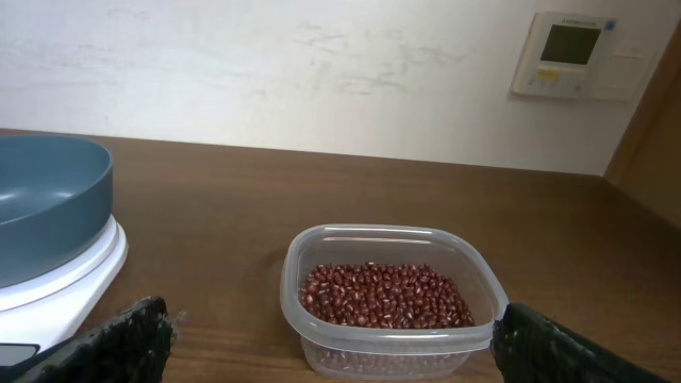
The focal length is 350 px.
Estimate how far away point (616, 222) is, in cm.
51.5
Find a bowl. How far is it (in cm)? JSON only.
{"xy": [55, 166], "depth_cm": 34.2}
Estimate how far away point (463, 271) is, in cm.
28.8
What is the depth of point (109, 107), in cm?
57.5
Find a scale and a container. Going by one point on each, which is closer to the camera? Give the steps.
Scale: at (48, 302), depth ~ 26.2 cm
Container: at (351, 352), depth ~ 23.1 cm
Compare the depths: 23.1 < 26.2
Closer to the camera: container
